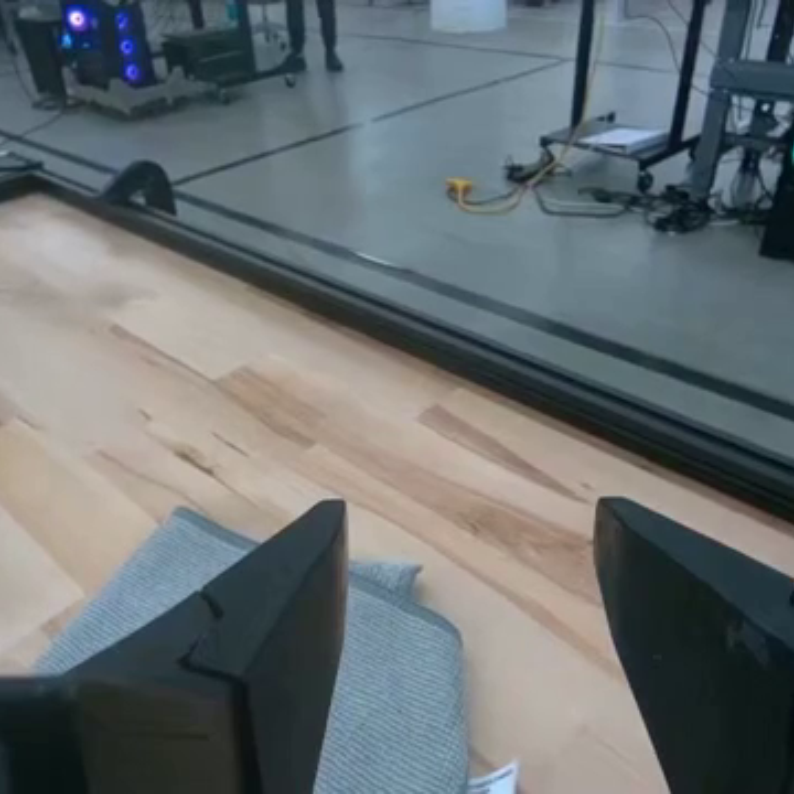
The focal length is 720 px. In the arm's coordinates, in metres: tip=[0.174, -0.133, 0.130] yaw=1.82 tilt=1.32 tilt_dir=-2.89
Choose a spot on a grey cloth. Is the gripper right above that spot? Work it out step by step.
Grey cloth: pixel (393, 746)
Spot straight below the gripper: below the picture
Offset right in the picture ≈ -0.013 m
Offset up in the picture ≈ 0.043 m
Picture right, in the arm's axes = (cos(yaw), sin(yaw)) = (cos(1.82), sin(1.82)) = (-0.247, 0.969)
Picture up, in the arm's axes = (-sin(yaw), cos(yaw)) = (-0.969, -0.247)
Move = offset right · picture right + offset up · picture up = -0.013 · (-0.247, 0.969) + 0.043 · (-0.969, -0.247) = (-0.038, -0.023) m
New position = tip + move = (0.174, -0.133) + (-0.038, -0.023) = (0.136, -0.156) m
Distance to move = √((-0.038)² + (-0.023)²) = 0.044 m
Lined up (within 0.02 m)? 0.044 ≥ 0.02, so no
